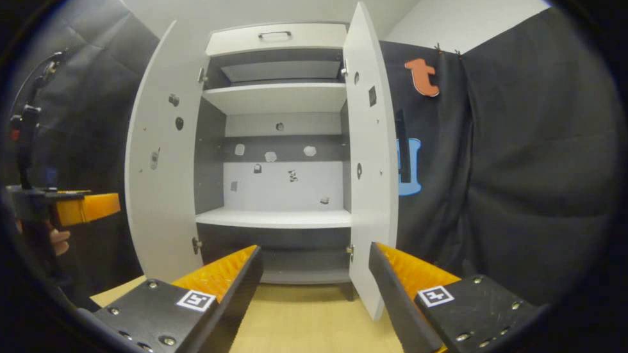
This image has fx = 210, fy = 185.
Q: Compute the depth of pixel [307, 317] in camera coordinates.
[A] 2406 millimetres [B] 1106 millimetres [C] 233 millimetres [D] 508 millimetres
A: [D]
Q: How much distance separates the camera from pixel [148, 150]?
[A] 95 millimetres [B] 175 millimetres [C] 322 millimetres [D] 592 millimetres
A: [C]
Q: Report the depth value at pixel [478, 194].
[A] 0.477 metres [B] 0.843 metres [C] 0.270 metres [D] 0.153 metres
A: [B]
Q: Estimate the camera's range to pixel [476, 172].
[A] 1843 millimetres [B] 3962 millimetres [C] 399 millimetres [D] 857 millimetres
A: [D]
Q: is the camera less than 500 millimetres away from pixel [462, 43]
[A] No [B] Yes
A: [A]
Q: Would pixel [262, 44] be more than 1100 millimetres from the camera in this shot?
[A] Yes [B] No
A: [B]
